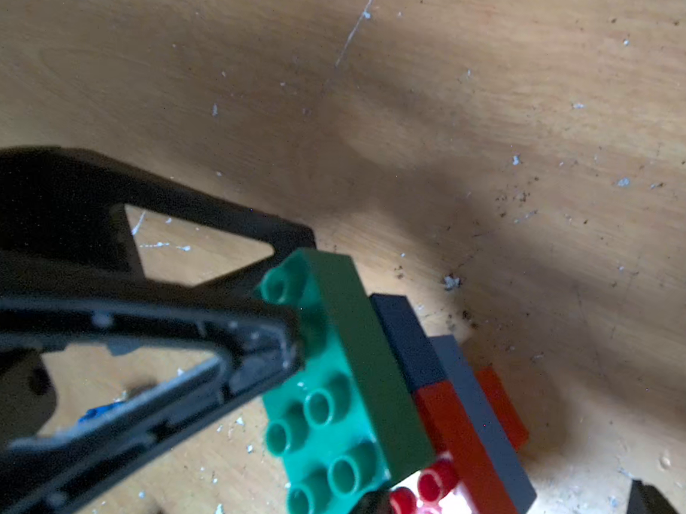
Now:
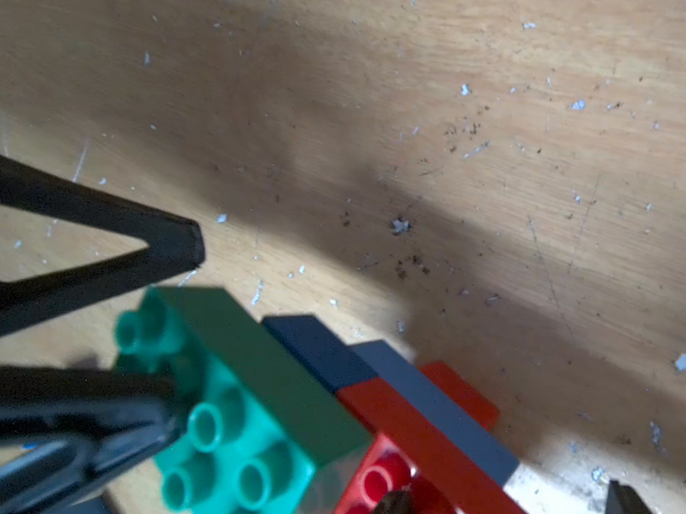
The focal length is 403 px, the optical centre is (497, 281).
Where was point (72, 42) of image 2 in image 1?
[145, 90]
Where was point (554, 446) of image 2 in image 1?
[593, 499]
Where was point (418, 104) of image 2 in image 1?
[471, 170]
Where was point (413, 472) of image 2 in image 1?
moved
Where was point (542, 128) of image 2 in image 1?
[589, 201]
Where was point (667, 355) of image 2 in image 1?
out of view
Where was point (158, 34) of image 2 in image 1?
[226, 89]
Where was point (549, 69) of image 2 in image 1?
[596, 147]
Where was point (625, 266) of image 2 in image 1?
[666, 335]
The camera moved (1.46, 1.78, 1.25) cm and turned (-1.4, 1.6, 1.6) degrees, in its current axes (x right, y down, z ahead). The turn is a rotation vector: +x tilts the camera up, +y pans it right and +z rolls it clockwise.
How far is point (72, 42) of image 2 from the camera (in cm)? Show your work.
Match in image 1: (145, 90)
Lens distortion: small, but non-square pixels can throw off triangulation
Depth by eye: about 24.3 cm
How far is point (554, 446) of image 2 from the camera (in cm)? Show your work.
Match in image 1: (593, 499)
Lens distortion: small, but non-square pixels can throw off triangulation
Depth by eye: about 14.2 cm
